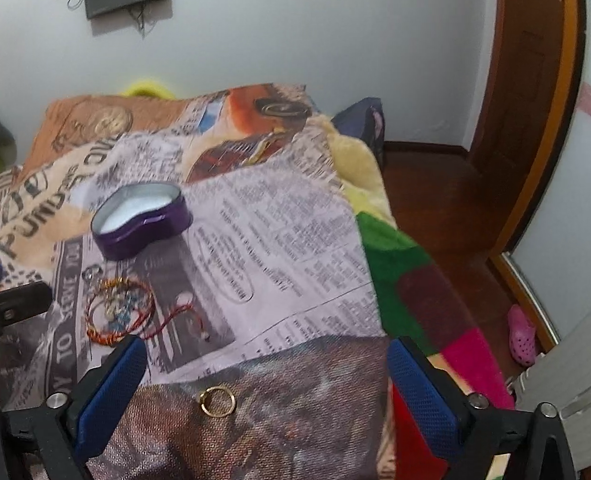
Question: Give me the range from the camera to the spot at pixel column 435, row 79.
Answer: 145.5 cm

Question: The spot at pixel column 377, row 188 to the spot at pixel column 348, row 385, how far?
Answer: 40.8 cm

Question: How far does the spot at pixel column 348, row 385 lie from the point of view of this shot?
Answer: 14.7 cm

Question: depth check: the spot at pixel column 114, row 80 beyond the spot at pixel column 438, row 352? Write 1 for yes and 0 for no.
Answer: 1

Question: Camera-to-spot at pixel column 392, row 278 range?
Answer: 22.9 cm

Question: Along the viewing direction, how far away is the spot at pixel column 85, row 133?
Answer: 49.5 cm

